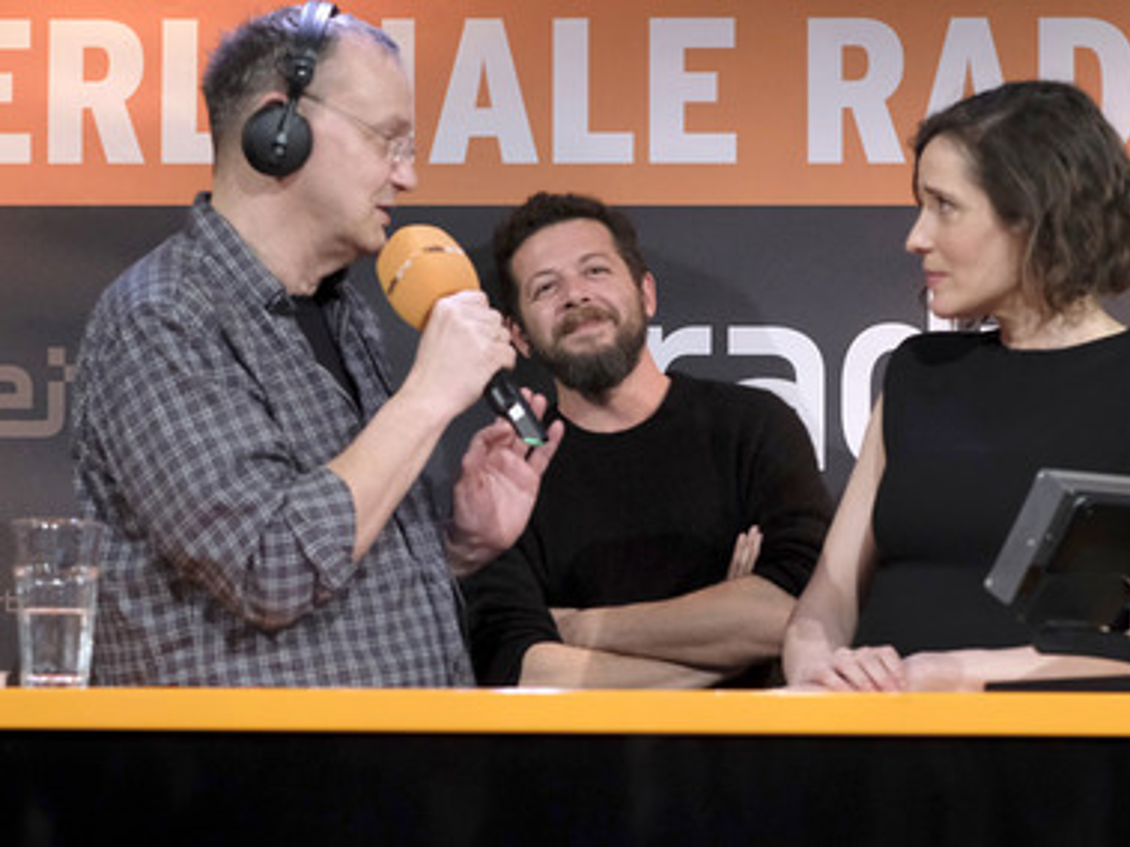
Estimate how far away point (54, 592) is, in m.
1.755
